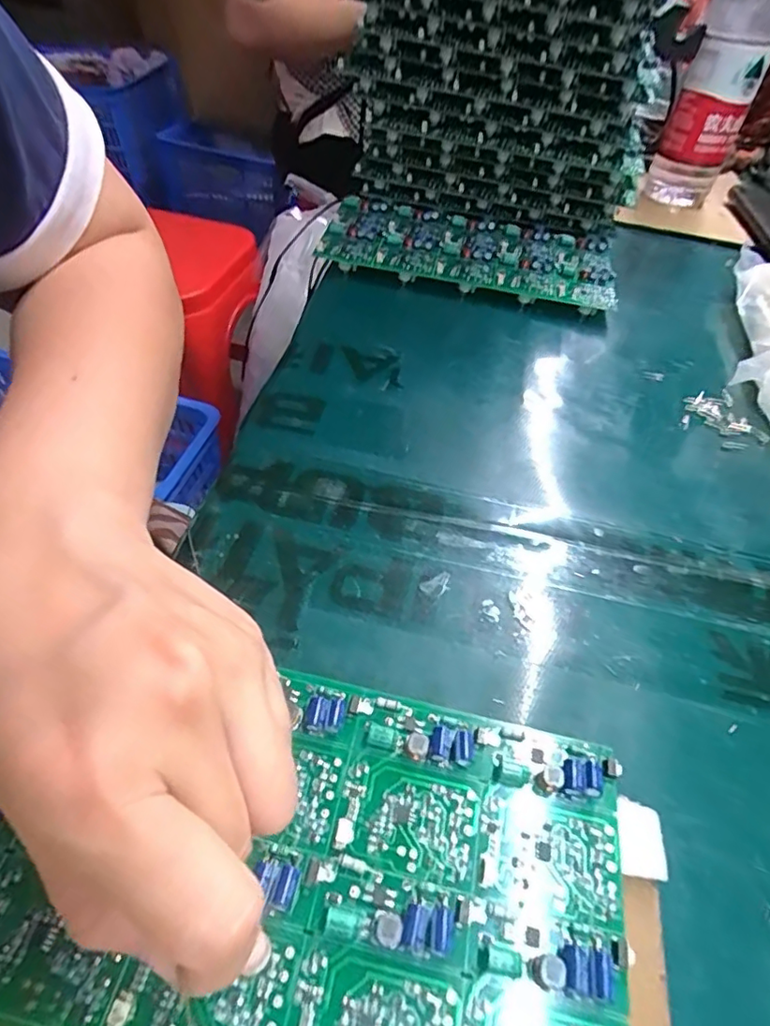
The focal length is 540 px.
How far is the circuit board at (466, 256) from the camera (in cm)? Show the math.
Endpoints: (325, 230), (615, 283)
Real span ≈ 23.2 cm
Apparent span = √((615 − 325)² + (283 − 230)²) = 295 px
Distance = focal length × real span / apparent span = 540 × 23.2 / 295 = 42.5 cm
